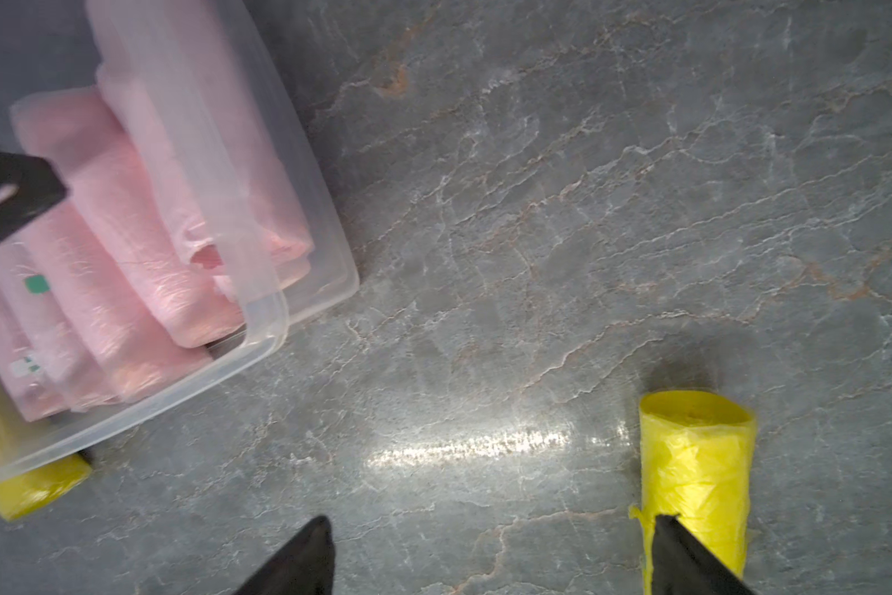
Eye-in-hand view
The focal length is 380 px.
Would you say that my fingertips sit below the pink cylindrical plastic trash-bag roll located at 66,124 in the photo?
yes
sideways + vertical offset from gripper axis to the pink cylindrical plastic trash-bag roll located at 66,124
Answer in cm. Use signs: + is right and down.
(-22.5, -8.9)
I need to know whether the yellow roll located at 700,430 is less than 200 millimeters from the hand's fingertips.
yes
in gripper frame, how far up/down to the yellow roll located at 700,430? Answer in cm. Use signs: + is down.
2.4
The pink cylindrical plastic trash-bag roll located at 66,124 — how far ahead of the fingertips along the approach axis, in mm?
158
